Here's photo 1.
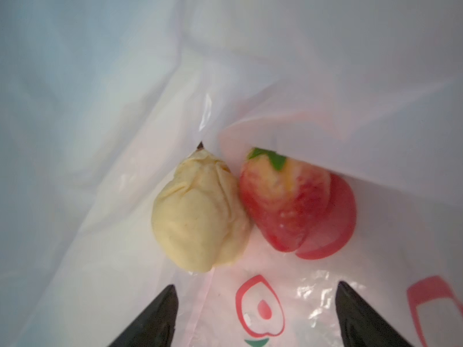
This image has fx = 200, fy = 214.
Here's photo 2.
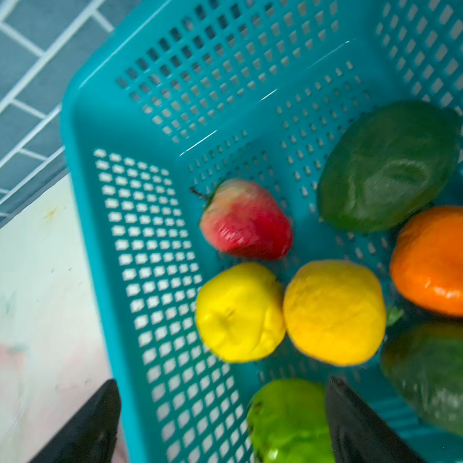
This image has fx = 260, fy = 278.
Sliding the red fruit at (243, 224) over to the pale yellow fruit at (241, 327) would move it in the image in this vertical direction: down.
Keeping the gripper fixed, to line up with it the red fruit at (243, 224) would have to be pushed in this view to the left.
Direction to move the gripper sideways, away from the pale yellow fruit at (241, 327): left.
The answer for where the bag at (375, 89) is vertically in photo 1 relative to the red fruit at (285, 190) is up.
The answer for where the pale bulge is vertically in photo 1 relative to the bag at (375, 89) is down.
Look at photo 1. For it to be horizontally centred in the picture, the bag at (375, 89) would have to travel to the left.
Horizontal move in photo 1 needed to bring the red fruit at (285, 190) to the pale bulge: left.
